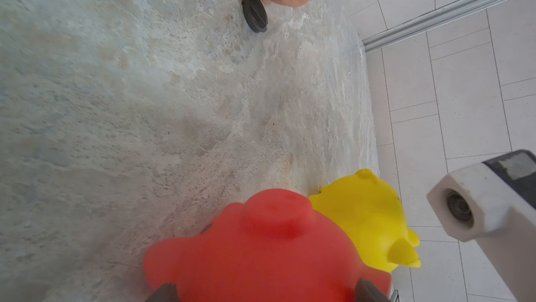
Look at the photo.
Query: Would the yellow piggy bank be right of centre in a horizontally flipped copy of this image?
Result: No.
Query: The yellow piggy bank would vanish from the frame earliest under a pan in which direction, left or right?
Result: Left.
